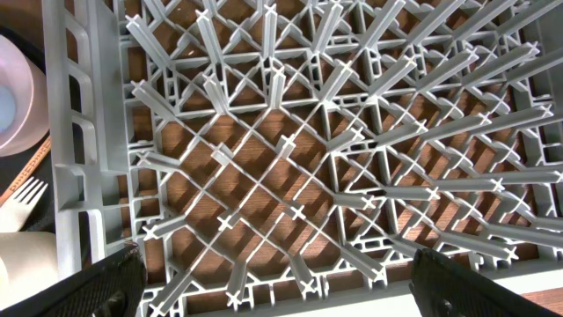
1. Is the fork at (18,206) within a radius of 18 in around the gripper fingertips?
Yes
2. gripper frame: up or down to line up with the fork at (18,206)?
Down
